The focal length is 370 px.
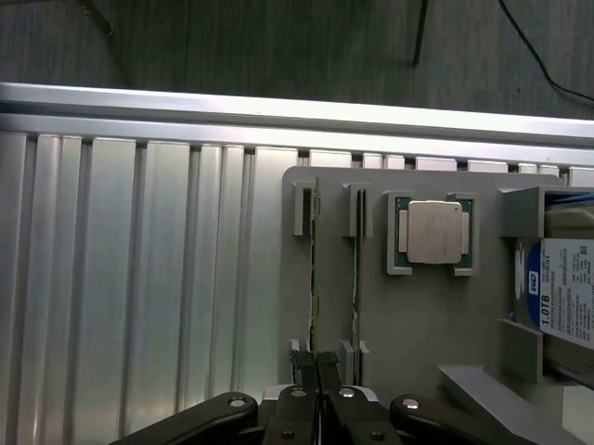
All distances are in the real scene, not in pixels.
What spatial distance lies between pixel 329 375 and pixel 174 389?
0.182 metres

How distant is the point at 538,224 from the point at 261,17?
3.684 feet

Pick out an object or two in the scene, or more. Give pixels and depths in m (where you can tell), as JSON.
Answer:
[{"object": "ram", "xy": [316, 270]}, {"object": "slotted grey holder", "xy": [372, 316], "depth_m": 0.259}, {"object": "ribbed aluminium worktop", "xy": [140, 277], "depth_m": 0.264}]

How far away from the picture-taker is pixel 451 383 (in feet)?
0.809

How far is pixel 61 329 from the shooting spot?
10.29 inches

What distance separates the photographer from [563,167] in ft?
0.912

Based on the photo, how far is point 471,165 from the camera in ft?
0.895

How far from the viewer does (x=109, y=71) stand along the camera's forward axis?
1.086 m

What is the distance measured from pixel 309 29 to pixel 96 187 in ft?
3.443

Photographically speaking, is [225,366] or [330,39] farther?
[330,39]

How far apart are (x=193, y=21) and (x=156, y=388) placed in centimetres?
113.9

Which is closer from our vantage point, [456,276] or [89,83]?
[456,276]

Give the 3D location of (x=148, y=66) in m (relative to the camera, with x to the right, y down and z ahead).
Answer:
(-0.443, -0.484, 1.090)

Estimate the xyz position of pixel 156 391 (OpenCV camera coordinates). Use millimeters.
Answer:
(-101, 120, 262)

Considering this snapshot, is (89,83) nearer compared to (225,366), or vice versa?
(225,366)

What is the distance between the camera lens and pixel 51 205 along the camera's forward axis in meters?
0.263

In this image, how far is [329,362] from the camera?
0.138 metres

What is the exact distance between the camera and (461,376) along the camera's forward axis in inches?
9.74
